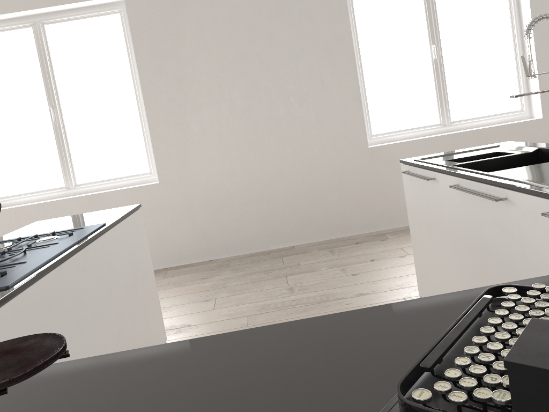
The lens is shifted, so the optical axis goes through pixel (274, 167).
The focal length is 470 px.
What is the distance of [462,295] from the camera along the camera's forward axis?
29.0 inches

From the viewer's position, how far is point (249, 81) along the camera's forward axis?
4.50 metres

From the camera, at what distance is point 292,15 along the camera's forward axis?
447cm

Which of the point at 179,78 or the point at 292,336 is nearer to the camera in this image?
the point at 292,336

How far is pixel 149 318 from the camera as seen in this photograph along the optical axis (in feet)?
7.89

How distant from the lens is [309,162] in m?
4.59

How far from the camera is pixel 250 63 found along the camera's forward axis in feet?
14.7

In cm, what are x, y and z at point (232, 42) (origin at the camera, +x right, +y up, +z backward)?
(-40, 118, -446)

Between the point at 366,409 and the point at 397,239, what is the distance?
3906 millimetres

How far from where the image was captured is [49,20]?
4526 mm

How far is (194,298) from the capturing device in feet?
11.7

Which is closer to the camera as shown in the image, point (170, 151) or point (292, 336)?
point (292, 336)

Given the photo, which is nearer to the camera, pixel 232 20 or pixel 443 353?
pixel 443 353

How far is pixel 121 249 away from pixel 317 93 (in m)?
2.85

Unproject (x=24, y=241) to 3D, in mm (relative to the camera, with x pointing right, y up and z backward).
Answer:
(-1008, -294, -1910)

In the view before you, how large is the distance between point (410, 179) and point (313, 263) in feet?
5.52

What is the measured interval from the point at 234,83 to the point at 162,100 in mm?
693

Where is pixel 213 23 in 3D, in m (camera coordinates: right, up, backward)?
(-0.57, 1.35, -4.44)

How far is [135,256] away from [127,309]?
0.32m

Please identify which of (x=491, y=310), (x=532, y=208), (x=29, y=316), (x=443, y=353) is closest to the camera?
(x=443, y=353)

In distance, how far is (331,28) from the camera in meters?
4.49

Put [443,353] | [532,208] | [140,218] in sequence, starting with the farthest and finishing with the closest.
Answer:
[140,218] → [532,208] → [443,353]

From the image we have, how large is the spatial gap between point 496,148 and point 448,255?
0.69 meters
